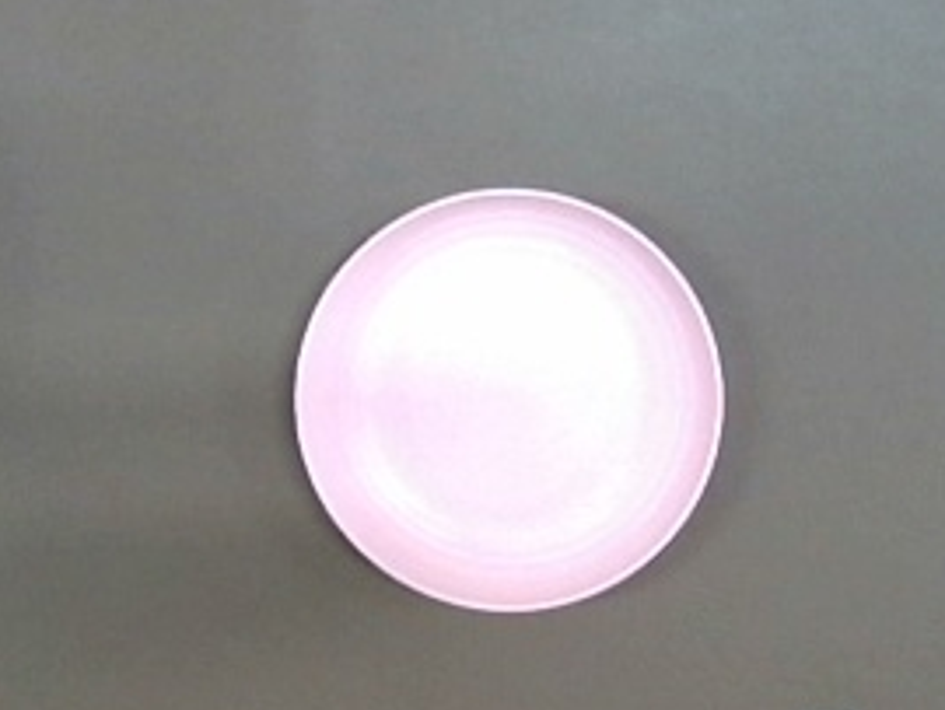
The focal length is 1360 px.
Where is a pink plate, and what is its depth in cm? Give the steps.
Location: (505, 386)
Edge pixels: (358, 250), (660, 551)
Size in the image = √((660 - 358)² + (551 - 250)²) = 426 px
True size ≈ 19.9 cm
Distance from the camera = focal length · true size / size in the image = 1360 · 19.9 / 426 = 63.5 cm
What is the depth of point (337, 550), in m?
0.655
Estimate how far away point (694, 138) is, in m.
0.638
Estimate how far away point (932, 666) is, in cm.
65.0
